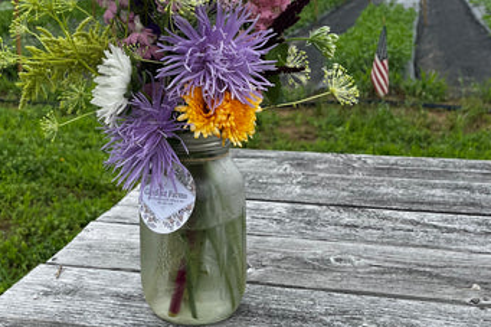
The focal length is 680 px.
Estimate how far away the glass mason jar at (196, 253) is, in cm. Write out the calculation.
Endpoints: (188, 135), (188, 326)
Actual span ≈ 30.5 cm
Span in pixels = 326 − 135 = 191 px
Depth = focal length × actual span ÷ span in pixels = 680 × 30.5 ÷ 191 = 108.6 cm
